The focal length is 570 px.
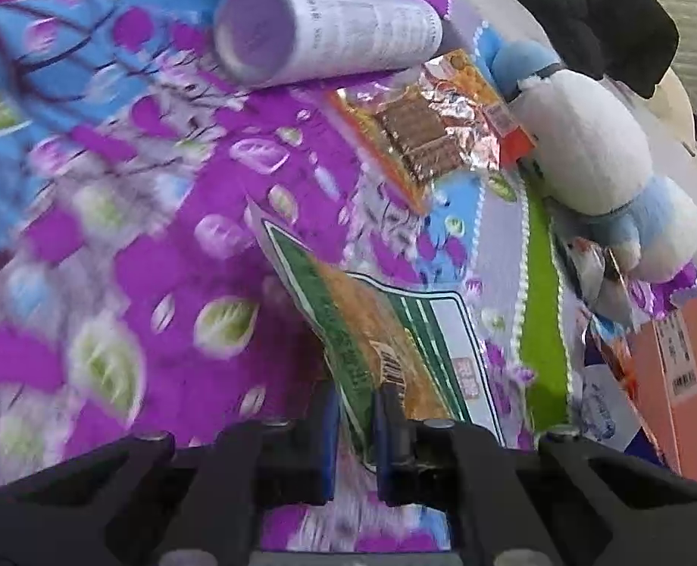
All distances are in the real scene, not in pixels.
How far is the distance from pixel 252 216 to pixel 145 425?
3.56 inches

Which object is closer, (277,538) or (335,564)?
(335,564)

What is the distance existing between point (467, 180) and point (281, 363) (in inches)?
9.45

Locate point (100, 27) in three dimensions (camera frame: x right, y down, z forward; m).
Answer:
(-0.096, -0.097, 0.188)

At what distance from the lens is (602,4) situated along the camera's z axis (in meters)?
0.775

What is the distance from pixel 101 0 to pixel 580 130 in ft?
1.181

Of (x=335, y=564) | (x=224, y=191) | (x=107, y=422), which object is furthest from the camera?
(x=224, y=191)

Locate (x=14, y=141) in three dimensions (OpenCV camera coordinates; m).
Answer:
(-0.106, -0.044, 0.153)

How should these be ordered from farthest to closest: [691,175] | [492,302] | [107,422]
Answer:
[691,175] > [492,302] > [107,422]

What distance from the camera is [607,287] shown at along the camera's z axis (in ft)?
1.428

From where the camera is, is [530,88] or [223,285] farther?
[530,88]

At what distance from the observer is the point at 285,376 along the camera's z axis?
0.641 ft

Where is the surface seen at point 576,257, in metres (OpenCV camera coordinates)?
(0.183, -0.020, 0.430)

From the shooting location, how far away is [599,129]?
16.16 inches

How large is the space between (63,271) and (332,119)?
0.641 ft

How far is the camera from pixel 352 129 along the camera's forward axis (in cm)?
31.9

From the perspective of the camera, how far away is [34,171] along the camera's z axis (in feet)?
0.512

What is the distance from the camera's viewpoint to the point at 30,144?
0.158 metres

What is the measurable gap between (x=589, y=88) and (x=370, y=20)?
22.6 cm

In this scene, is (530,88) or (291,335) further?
(530,88)

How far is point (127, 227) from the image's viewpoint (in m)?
0.176

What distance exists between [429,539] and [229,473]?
0.458 ft

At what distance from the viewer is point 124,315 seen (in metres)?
0.164
